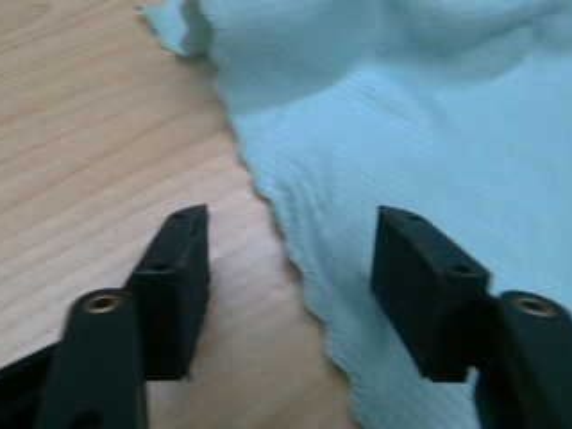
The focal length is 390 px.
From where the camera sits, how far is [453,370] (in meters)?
0.074

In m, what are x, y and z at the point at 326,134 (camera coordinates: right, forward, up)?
(0.014, 0.141, 0.029)

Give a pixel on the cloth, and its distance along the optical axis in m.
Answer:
(454, 117), 0.151 m

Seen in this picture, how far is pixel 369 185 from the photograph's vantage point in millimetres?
131

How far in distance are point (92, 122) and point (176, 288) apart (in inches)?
3.83

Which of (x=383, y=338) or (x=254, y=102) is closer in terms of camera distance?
(x=383, y=338)

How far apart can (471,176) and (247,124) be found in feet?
0.260

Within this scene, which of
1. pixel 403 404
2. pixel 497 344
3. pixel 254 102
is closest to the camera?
pixel 497 344

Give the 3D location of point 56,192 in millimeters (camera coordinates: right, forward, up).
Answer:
(-74, 119, 7)

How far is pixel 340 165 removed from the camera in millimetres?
134

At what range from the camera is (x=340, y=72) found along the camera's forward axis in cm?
15.7

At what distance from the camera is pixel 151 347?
0.070 metres

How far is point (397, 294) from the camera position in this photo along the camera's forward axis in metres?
0.084

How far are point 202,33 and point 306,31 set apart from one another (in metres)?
0.040

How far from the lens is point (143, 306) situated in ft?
0.223

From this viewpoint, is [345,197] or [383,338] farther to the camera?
[345,197]

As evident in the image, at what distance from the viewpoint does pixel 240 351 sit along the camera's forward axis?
10.0 cm

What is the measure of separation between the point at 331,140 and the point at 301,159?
0.015 m
